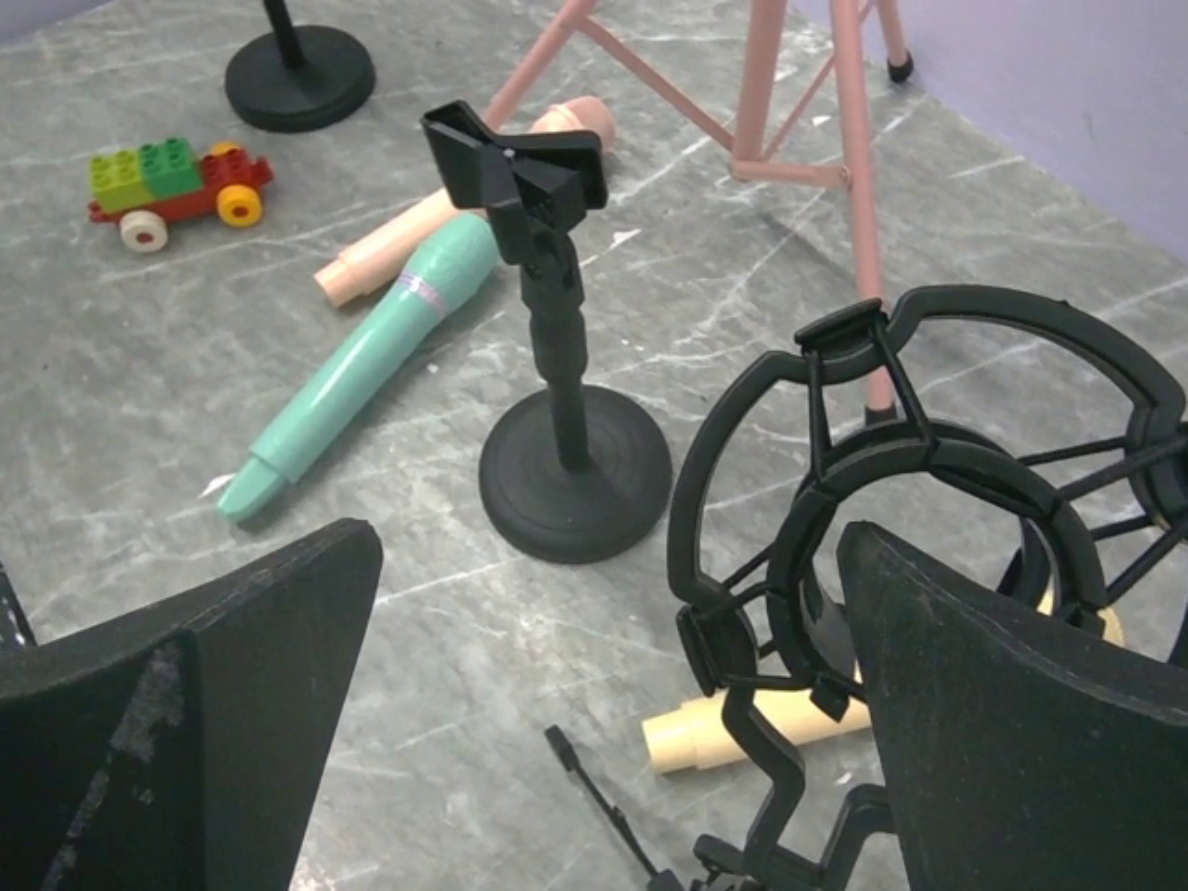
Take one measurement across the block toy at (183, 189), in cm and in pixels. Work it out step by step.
Actual size ≈ 12.1 cm
Endpoints: (90, 212), (270, 168)
Size in pixels = √((270 − 90)² + (212 − 168)²) = 185 px
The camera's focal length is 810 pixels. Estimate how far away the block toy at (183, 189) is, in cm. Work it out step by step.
Distance from the camera = focal length × actual size / size in pixels = 810 × 12.1 / 185 = 53.0 cm
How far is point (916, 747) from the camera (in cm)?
11.0
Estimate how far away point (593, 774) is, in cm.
38.6
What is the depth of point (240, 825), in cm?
10.1
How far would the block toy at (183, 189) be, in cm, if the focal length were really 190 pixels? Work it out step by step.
Distance from the camera = focal length × actual size / size in pixels = 190 × 12.1 / 185 = 12.4 cm
